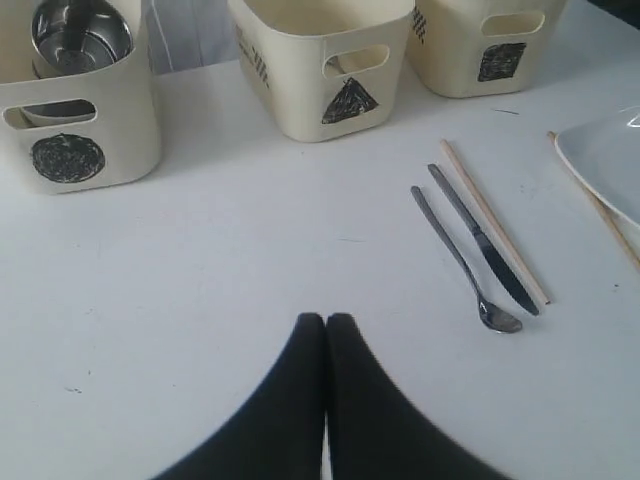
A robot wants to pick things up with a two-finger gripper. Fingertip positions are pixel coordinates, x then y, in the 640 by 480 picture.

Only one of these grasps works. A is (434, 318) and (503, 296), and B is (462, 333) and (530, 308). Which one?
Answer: B

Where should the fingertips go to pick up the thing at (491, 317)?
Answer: [[482, 336], [509, 307]]

